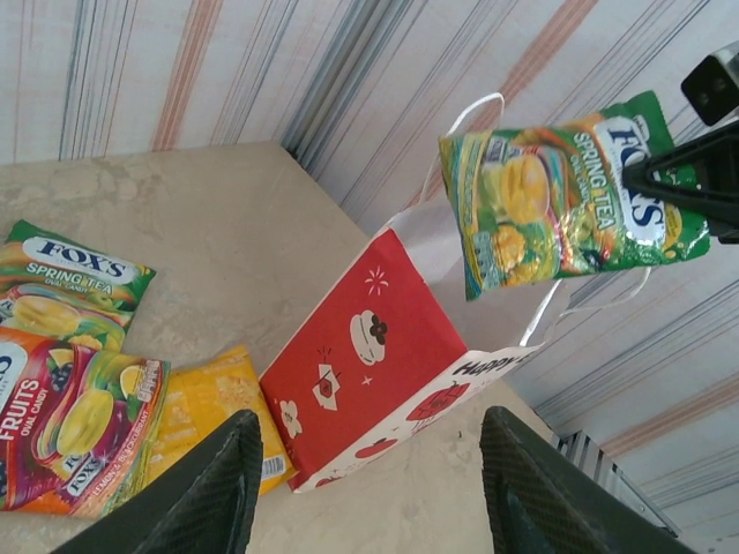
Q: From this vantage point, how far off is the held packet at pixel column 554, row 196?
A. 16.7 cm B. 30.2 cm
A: B.
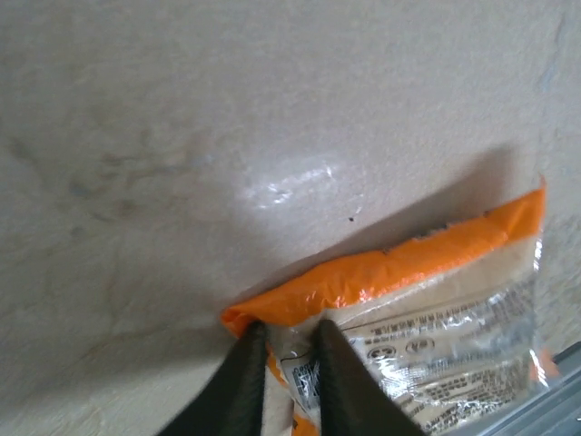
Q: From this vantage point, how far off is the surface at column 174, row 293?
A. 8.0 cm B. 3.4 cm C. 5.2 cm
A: A.
